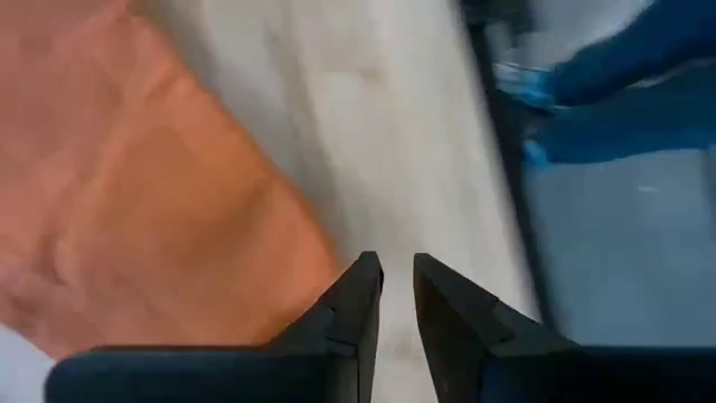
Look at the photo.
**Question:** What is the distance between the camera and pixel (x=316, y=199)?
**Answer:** 19.6 centimetres

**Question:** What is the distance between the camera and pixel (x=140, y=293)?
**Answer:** 17.2 centimetres

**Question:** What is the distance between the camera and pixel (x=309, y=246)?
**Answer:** 19.5 centimetres

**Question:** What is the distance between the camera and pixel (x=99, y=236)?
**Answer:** 16.8 centimetres

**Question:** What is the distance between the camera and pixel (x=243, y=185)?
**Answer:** 18.5 centimetres

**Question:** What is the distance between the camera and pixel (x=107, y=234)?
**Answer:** 16.9 centimetres

